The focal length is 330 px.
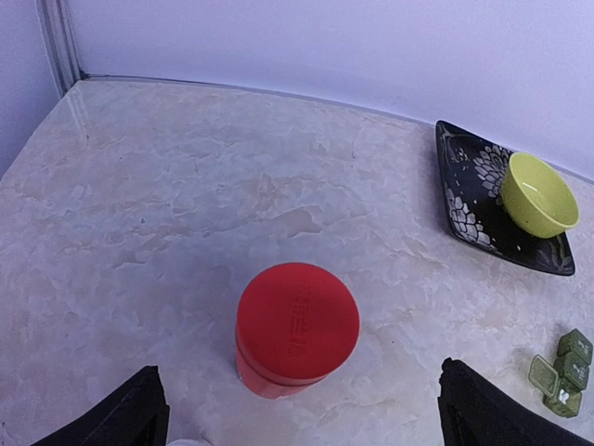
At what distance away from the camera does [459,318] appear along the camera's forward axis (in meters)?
0.26

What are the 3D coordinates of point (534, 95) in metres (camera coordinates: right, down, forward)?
(0.359, -0.195, 0.383)

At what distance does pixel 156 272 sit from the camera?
0.782 feet

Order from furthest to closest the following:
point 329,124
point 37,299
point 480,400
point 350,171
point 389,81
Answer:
point 389,81
point 329,124
point 350,171
point 37,299
point 480,400

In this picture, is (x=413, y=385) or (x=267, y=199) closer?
(x=413, y=385)

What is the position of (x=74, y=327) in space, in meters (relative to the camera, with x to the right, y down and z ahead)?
(-0.168, 0.078, 0.199)

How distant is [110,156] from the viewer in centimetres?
29.6

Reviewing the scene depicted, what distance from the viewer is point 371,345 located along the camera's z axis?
9.24 inches

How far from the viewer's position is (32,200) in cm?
25.0

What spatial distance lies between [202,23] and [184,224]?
0.27 meters

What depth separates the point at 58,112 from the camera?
0.32 meters

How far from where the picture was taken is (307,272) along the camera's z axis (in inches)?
5.56

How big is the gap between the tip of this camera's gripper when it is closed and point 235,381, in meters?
0.13

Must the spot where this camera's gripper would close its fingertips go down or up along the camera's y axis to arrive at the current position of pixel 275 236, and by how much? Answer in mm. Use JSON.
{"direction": "up", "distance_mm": 40}

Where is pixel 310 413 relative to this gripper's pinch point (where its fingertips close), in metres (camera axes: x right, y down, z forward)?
(0.007, 0.079, 0.105)

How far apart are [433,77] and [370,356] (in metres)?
0.36

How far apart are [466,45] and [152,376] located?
462mm

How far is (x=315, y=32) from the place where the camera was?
359mm

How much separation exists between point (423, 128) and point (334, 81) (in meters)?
0.14

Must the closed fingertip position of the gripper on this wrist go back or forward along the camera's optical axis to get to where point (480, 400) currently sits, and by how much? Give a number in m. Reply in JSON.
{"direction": "back", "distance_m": 0.026}

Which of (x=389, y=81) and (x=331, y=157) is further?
(x=389, y=81)

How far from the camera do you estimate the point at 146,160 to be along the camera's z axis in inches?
11.84

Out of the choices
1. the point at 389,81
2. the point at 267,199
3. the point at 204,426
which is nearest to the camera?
the point at 204,426

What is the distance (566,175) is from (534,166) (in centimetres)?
21.6

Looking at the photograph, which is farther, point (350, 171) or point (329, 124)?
point (329, 124)

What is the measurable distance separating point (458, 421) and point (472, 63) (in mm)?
439

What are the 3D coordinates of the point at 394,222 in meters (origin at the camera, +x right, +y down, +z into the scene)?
(0.093, -0.001, 0.307)
